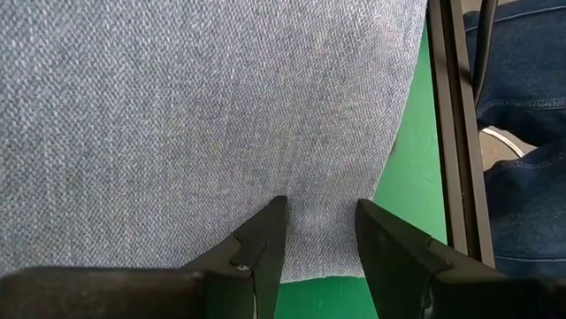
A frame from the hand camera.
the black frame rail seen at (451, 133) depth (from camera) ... 13.2 cm
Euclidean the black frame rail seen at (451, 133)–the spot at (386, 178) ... 4.0 cm
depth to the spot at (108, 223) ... 8.8 cm
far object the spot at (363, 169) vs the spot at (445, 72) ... The spot at (445, 72)
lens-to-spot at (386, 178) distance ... 12.4 cm
